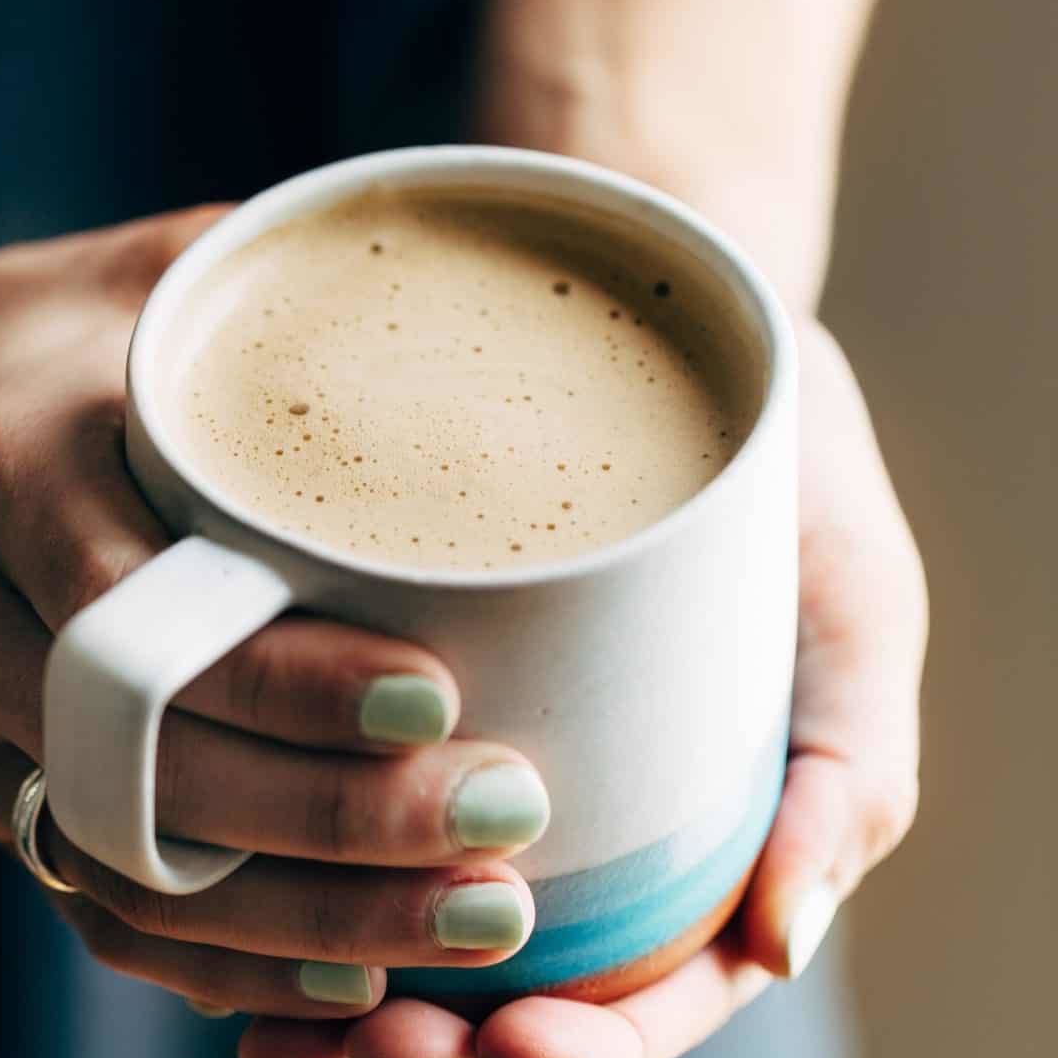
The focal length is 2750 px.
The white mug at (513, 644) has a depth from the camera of 31.4 cm.
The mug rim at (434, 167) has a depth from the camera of 37.8 cm.
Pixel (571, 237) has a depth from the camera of 37.8 cm.
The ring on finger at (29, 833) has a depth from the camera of 37.5 cm.
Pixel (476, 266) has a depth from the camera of 37.9 cm.
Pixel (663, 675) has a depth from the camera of 32.4 cm.
